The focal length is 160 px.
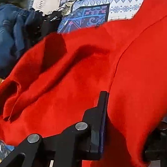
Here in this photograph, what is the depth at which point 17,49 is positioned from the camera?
371 mm

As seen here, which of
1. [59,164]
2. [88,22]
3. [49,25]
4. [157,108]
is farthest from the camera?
[49,25]

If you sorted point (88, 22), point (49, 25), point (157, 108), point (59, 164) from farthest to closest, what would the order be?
point (49, 25)
point (88, 22)
point (157, 108)
point (59, 164)

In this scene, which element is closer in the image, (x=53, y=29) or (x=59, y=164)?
(x=59, y=164)

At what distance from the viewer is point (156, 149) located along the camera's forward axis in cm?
6.9

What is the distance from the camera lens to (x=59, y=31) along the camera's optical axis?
16.88 inches

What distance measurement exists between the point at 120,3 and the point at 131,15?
0.05m

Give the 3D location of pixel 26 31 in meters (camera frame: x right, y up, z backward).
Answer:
(-0.170, 0.141, -0.410)

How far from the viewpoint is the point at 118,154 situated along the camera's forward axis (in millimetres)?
92

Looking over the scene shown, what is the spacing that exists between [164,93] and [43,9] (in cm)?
67.0

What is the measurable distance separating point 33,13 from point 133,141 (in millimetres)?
470

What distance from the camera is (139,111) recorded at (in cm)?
8.5

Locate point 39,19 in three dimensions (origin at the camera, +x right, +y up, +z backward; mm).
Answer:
(-150, 198, -459)

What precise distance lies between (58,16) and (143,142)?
472mm

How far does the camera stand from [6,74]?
0.42m

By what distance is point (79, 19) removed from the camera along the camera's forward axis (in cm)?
38.8

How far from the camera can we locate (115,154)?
3.67 inches

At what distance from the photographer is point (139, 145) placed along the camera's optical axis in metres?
0.07

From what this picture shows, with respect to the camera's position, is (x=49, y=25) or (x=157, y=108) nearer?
(x=157, y=108)

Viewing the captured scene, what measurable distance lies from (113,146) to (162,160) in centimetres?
3.9

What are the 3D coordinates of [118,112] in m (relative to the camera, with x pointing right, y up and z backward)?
(0.022, -0.019, -0.098)

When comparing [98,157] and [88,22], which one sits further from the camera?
[88,22]
